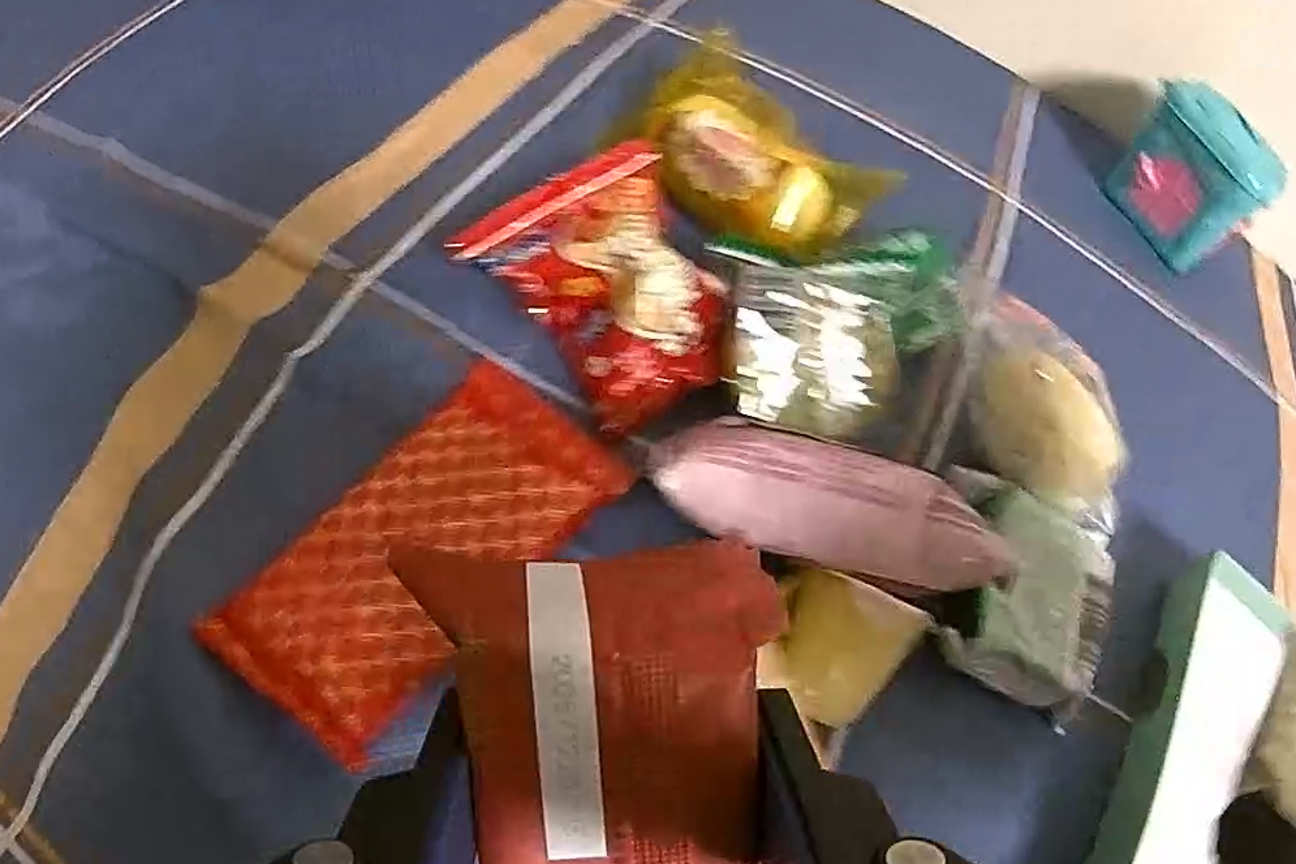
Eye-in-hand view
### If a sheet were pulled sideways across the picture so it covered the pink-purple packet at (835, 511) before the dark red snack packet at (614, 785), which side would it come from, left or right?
Right

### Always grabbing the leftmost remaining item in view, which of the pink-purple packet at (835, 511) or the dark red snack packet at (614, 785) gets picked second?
The pink-purple packet

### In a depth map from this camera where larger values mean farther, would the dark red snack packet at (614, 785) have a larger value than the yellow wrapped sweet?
No

